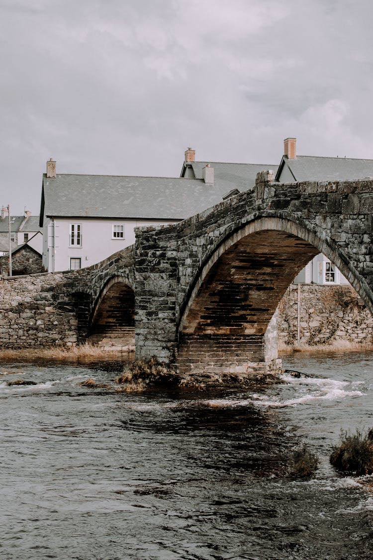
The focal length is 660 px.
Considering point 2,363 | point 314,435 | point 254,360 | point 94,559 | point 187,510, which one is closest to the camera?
point 94,559

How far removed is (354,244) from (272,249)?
4.52 m

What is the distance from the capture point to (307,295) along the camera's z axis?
27.7 metres

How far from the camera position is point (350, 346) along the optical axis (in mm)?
26844

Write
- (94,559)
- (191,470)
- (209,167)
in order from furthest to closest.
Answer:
1. (209,167)
2. (191,470)
3. (94,559)

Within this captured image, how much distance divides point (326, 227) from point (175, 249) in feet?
21.5

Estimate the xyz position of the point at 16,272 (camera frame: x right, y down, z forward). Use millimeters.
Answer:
(-12463, -584, 48469)

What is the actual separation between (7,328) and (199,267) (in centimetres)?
1180

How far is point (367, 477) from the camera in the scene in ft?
28.9

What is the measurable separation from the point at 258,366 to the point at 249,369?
276 mm

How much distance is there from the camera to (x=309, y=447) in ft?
33.8

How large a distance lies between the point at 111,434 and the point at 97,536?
434 centimetres

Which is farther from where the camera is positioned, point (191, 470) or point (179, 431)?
point (179, 431)

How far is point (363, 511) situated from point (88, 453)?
4258 mm

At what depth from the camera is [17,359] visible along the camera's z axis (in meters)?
22.8

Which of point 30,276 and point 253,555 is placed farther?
point 30,276

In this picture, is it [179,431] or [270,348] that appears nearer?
[179,431]

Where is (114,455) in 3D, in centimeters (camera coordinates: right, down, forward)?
(-107, 262, 986)

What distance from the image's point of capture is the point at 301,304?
90.5ft

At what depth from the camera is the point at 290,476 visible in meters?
8.88

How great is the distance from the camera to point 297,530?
6977 millimetres

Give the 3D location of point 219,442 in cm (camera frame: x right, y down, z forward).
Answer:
(53, 264, 1072)

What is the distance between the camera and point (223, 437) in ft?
36.3
